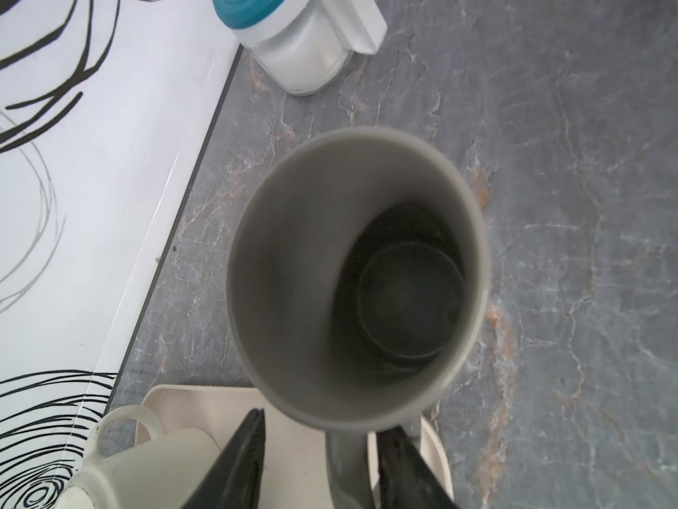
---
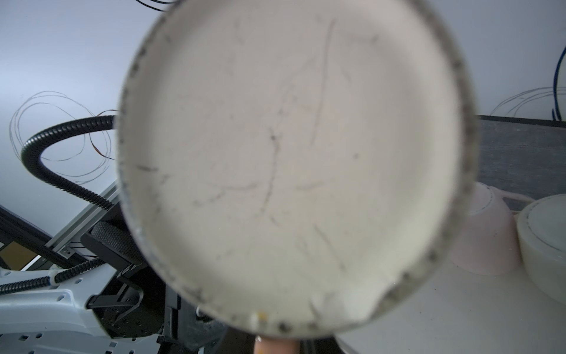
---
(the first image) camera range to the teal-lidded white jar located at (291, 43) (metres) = 0.199
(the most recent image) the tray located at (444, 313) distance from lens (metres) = 0.262
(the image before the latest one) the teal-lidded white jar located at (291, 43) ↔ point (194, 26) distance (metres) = 0.175
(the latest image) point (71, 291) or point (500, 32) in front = point (71, 291)
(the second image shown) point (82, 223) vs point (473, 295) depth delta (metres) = 0.256
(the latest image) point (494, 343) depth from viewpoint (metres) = 0.221
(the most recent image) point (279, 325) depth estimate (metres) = 0.062
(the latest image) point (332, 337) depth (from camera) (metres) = 0.061
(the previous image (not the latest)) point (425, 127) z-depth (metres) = 0.198
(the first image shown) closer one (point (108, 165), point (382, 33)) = point (382, 33)
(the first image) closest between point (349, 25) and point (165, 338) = point (349, 25)
